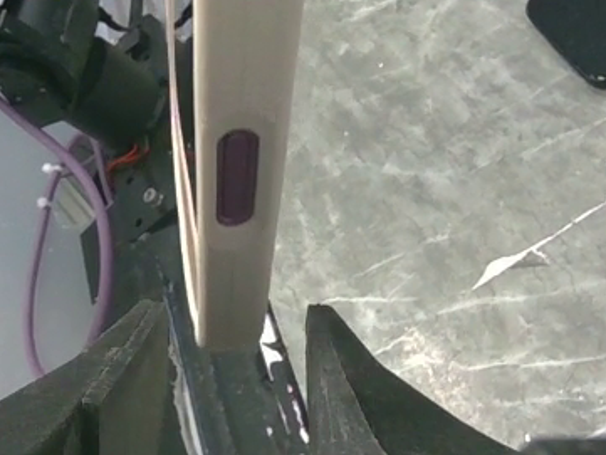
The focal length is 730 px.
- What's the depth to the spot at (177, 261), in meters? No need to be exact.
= 0.45
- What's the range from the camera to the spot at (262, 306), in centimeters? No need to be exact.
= 12
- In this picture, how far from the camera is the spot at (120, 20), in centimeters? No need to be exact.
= 61
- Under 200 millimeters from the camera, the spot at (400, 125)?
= no
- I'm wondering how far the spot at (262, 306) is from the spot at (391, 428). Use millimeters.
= 42
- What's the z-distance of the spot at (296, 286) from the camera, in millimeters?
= 391
